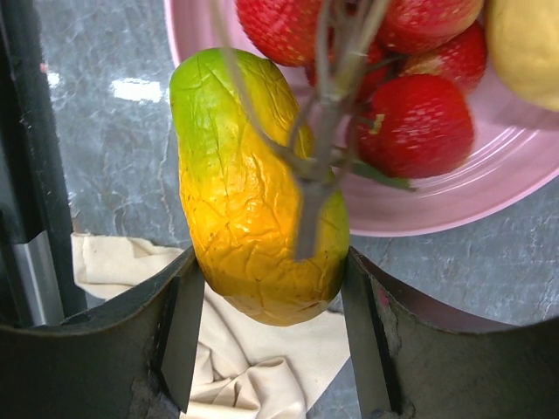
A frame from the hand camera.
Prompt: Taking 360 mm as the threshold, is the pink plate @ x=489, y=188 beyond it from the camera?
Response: No

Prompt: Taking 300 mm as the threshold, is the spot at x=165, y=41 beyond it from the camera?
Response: No

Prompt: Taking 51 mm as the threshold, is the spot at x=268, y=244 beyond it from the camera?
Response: Yes

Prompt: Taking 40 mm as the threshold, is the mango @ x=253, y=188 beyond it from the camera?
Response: Yes

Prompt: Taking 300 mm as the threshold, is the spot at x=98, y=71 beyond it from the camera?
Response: No

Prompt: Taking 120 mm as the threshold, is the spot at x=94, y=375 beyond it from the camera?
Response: No

